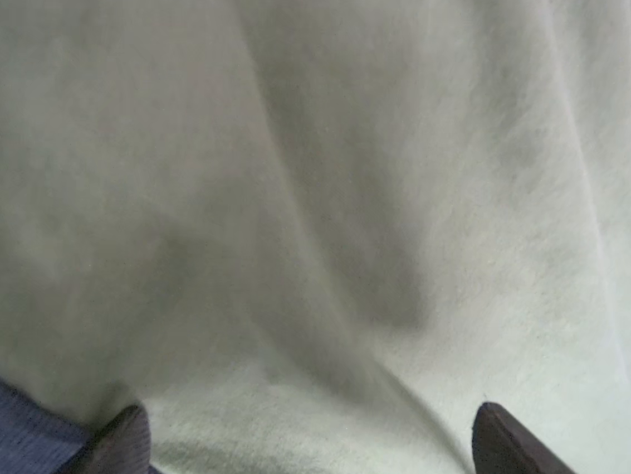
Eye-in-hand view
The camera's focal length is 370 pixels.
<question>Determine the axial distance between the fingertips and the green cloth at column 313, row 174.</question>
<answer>About 1.3 inches.</answer>
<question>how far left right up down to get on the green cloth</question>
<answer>0.1 inches to the right, 2.1 inches up.</answer>
